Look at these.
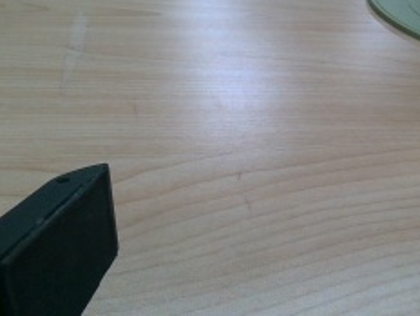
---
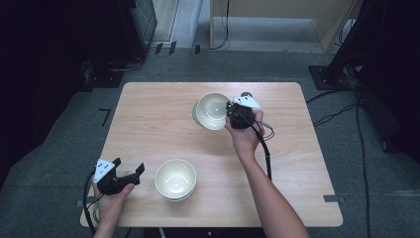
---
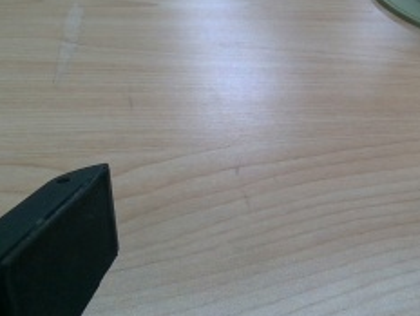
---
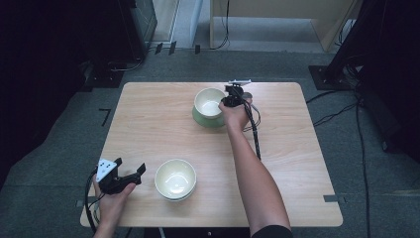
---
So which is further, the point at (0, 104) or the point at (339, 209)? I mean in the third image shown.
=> point at (0, 104)
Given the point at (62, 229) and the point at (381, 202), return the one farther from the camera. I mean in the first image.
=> point at (381, 202)
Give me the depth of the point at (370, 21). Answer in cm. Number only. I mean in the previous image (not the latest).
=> 30.0
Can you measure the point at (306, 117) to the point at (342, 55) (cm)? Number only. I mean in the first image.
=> 8.7
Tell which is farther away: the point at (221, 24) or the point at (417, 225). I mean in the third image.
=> point at (221, 24)
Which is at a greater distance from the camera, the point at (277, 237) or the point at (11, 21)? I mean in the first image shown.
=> point at (11, 21)
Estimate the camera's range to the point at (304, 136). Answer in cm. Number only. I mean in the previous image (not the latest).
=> 19.4
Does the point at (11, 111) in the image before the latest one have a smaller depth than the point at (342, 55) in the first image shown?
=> Yes
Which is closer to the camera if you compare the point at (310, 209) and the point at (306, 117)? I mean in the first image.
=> point at (310, 209)
